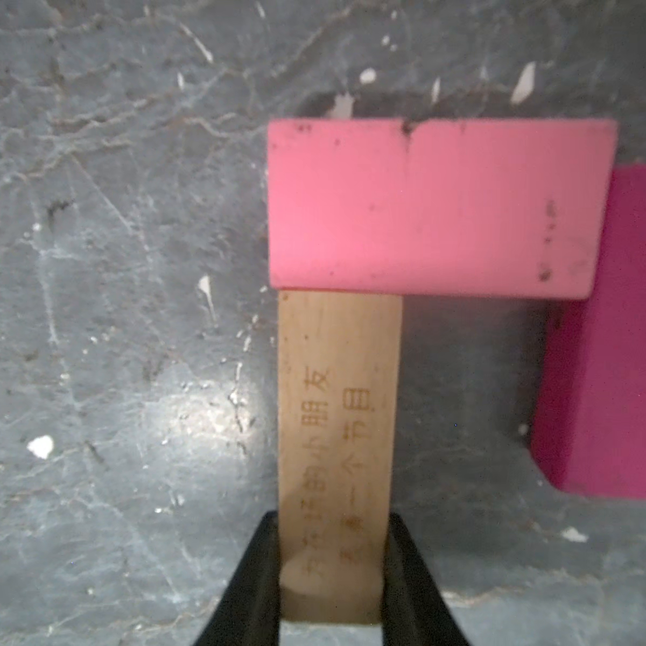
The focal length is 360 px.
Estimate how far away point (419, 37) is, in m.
0.073
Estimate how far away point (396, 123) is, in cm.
6.3
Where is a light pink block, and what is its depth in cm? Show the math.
Location: (435, 207)
Edges: (268, 208), (603, 209)
Span in the image = sqrt((603 - 268)^2 + (209 - 208)^2) = 335 px
Real span: about 6.0 cm
Depth = focal length * real span / span in the image = 360 * 6.0 / 335 = 6.4 cm
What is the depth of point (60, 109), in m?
0.081
